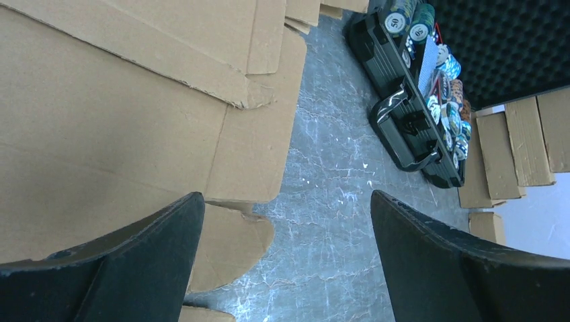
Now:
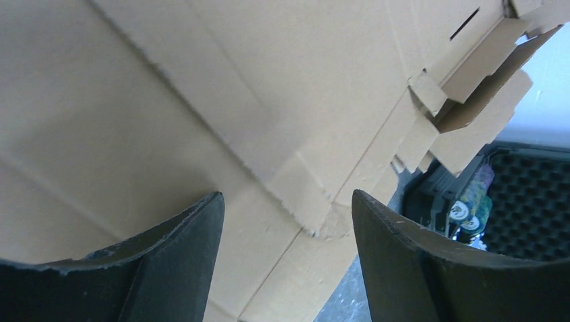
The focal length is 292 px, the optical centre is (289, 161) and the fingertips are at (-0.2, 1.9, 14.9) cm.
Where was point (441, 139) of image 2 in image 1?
out of view
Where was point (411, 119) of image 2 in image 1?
out of view
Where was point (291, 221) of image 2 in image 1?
[210, 100]
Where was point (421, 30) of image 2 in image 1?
out of view
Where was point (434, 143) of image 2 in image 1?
out of view
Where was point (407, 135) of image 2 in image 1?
out of view
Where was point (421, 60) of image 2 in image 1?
out of view
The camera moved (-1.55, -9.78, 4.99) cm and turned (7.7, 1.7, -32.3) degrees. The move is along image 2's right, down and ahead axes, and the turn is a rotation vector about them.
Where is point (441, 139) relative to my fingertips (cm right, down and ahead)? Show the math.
Match in image 1: out of view, so can't triangulate
Depth ≈ 29.8 cm
Right of the camera = (x - centre x) × depth / focal length = (441 - 289) × 29.8 / 292 = 15.5 cm
Down from the camera = (y - centre y) × depth / focal length = (139 - 161) × 29.8 / 292 = -2.2 cm
Offset = (right, down, depth) - fingertips = (15.5, -2.2, 29.8) - (-0.2, 1.9, 14.9) = (15.7, -4.1, 14.9) cm
Between the fingers? no
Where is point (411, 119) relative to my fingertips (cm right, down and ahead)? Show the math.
Match in image 1: out of view, so can't triangulate
Depth ≈ 26.7 cm
Right of the camera ≈ 11.2 cm
Down from the camera ≈ -4.0 cm
Offset = (right, down, depth) - fingertips = (11.2, -4.0, 26.7) - (-0.2, 1.9, 14.9) = (11.4, -5.9, 11.8) cm
Between the fingers? no
